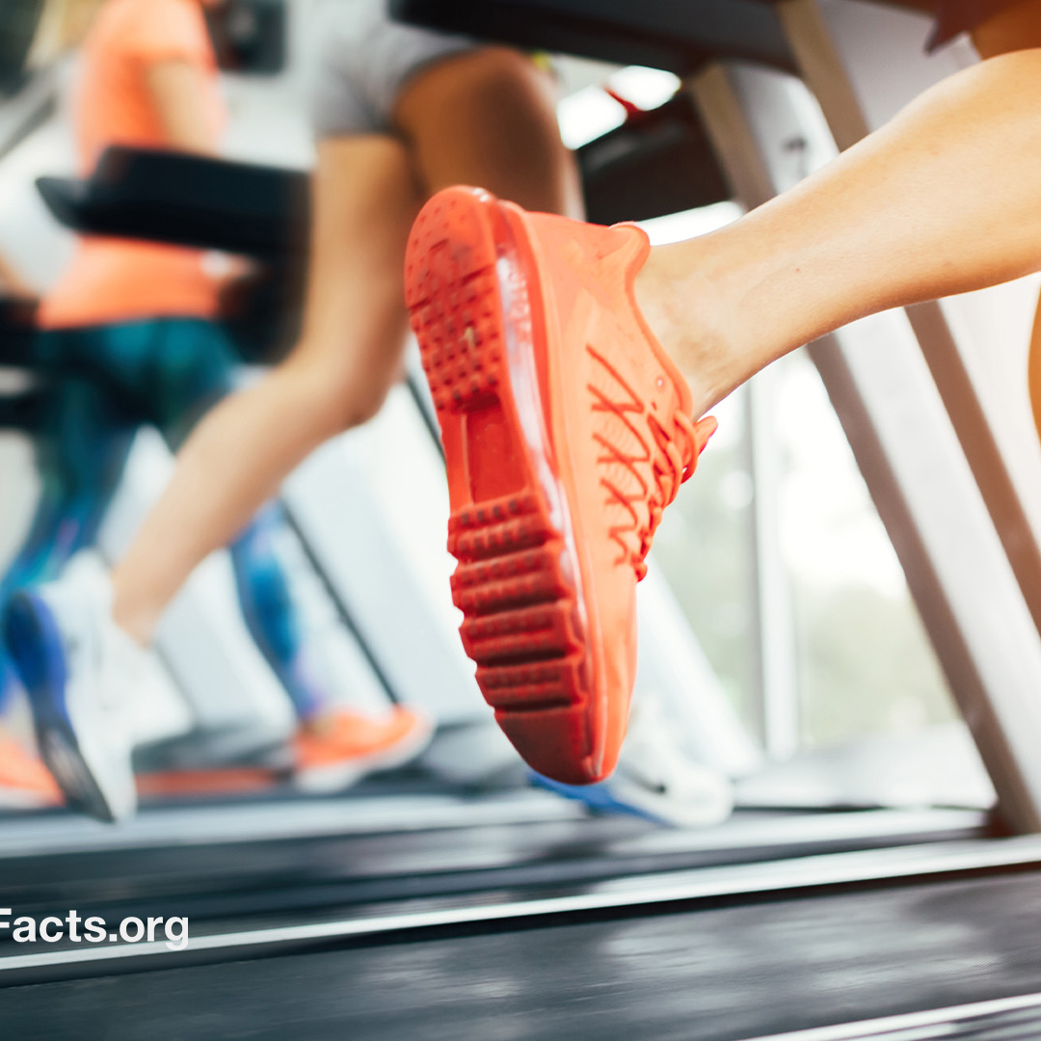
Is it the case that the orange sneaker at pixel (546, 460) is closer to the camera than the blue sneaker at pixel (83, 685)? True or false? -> True.
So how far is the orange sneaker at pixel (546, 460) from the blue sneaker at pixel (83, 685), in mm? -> approx 576 mm
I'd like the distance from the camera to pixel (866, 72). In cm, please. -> 126.9 cm.
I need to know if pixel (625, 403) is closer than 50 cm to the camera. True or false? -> False.
